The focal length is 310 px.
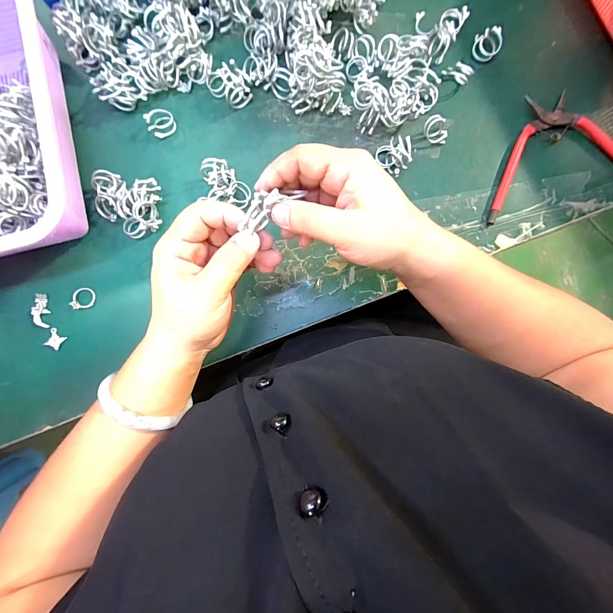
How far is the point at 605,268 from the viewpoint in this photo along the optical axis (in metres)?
1.012

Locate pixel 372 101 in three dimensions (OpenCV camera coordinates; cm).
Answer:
(6.4, -19.7, 29.4)

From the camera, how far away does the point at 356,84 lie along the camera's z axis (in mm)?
293

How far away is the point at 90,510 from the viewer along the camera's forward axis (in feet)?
0.683

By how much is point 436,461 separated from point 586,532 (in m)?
0.053

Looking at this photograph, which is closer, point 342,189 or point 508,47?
point 342,189

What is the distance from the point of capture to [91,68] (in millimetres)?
328

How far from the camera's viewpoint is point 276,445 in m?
0.160

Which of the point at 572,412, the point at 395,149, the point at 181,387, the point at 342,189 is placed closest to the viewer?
the point at 572,412

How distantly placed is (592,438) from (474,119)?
314 millimetres

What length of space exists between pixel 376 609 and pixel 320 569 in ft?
0.070

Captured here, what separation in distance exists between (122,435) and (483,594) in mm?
226

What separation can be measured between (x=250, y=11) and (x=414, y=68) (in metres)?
0.178

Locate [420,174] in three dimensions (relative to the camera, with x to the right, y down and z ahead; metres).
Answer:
(0.117, -0.136, 0.314)

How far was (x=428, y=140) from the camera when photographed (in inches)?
12.27

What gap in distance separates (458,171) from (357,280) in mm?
153

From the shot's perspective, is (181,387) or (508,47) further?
(508,47)

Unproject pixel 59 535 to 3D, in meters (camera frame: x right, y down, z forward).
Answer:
(-0.163, 0.151, 0.201)

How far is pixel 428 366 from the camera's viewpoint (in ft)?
0.610

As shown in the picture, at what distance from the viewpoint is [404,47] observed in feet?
0.995

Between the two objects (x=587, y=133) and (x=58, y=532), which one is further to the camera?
(x=587, y=133)

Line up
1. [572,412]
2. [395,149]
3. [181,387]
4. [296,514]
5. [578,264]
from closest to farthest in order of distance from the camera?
[296,514] → [572,412] → [181,387] → [395,149] → [578,264]

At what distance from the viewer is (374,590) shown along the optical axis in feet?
0.351
